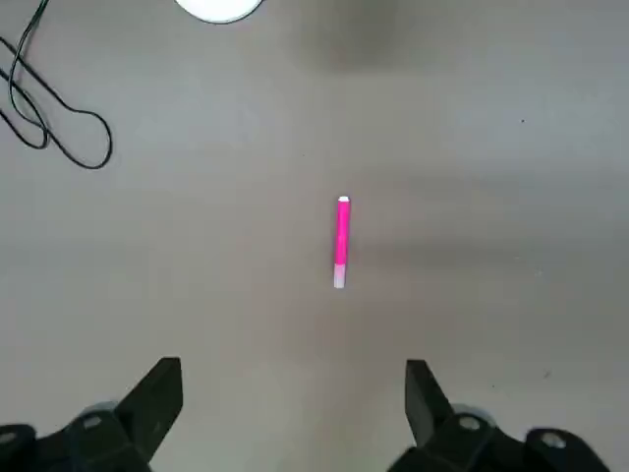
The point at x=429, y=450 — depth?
8.2 centimeters
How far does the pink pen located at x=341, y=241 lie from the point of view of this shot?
54.2 centimeters
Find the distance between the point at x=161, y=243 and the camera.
55.3 centimeters
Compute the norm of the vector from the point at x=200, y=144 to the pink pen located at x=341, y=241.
23.7 centimeters
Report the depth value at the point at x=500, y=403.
61.6 centimeters
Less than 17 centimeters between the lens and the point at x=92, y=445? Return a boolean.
True
